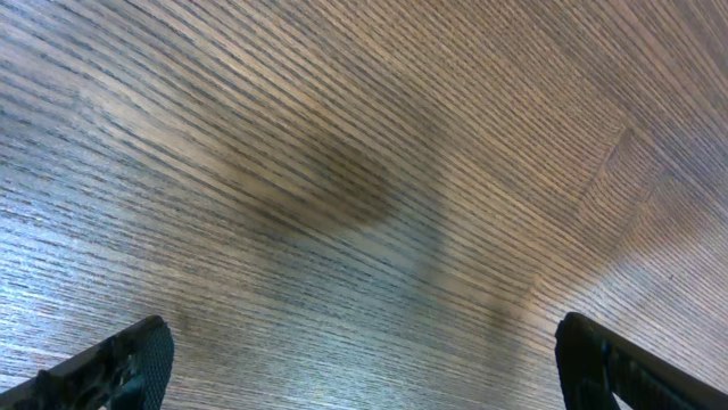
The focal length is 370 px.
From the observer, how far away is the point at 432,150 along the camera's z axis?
0.12 m

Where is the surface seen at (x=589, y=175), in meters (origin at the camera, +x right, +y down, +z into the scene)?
(0.093, -0.012, 0.152)

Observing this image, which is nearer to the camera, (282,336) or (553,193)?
(282,336)

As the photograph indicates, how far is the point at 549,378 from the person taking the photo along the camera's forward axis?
0.18 meters

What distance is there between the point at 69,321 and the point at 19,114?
5.4cm

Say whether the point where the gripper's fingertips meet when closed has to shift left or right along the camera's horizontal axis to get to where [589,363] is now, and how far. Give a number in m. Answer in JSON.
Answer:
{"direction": "right", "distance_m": 0.043}

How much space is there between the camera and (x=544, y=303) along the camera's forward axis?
16.1 cm

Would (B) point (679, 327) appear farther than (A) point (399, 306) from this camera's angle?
Yes

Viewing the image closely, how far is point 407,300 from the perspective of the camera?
0.440 feet

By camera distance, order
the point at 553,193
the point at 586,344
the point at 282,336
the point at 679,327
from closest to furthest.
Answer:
the point at 586,344 < the point at 282,336 < the point at 553,193 < the point at 679,327

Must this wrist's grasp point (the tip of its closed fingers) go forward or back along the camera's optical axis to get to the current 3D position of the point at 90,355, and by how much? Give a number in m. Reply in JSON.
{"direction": "back", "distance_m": 0.022}

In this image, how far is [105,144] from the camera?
91mm

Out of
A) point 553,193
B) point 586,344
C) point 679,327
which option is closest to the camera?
point 586,344

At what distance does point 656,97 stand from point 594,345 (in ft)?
0.45

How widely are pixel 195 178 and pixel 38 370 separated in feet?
0.22

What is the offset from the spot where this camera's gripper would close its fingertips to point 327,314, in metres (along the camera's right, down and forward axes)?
(-0.012, 0.003, 0.029)

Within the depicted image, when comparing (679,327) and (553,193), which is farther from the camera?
(679,327)

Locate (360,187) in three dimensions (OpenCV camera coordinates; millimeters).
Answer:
(-2, -6, 117)

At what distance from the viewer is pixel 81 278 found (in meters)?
0.10

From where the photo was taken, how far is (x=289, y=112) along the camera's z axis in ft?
0.34

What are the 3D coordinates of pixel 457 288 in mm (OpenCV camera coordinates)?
(35, 32, 141)

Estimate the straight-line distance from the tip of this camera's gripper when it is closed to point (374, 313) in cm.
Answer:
3.6

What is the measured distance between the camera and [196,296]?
10.8 centimetres

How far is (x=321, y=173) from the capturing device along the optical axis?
0.11 meters

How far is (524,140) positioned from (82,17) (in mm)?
136

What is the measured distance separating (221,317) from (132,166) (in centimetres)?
5.0

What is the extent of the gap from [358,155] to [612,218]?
0.12m
